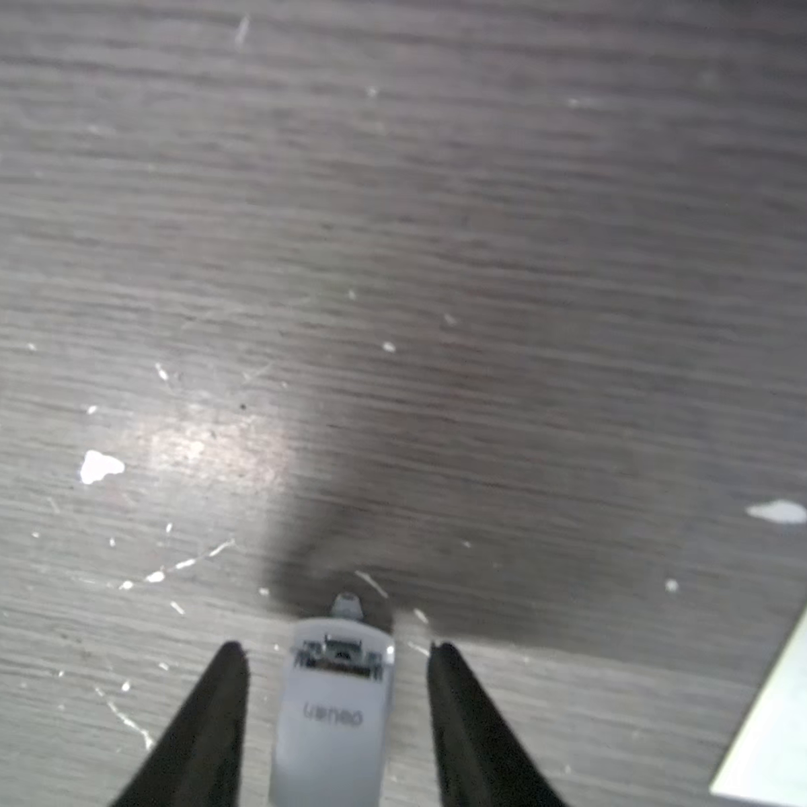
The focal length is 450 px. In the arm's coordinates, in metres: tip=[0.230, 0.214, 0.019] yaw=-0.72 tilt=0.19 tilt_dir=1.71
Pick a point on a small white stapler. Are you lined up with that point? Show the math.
Small white stapler: pixel (333, 714)
Going straight down, the gripper lands at: (353, 664)
Gap right in the picture ≈ -0.003 m
Gap up in the picture ≈ 0.002 m
Picture right, in the arm's axes = (cos(yaw), sin(yaw)) = (cos(-0.72), sin(-0.72)) = (0.752, -0.659)
Picture up, in the arm's axes = (-sin(yaw), cos(yaw)) = (0.659, 0.752)
Move = gap right · picture right + gap up · picture up = -0.003 · (0.752, -0.659) + 0.002 · (0.659, 0.752) = (-0.001, 0.003) m
Goal = tip + move = (0.230, 0.214) + (-0.001, 0.003) = (0.229, 0.217) m
Distance to move = √((-0.001)² + 0.003²) = 0.003 m
Lined up (within 0.02 m)? 0.003 < 0.02, so yes
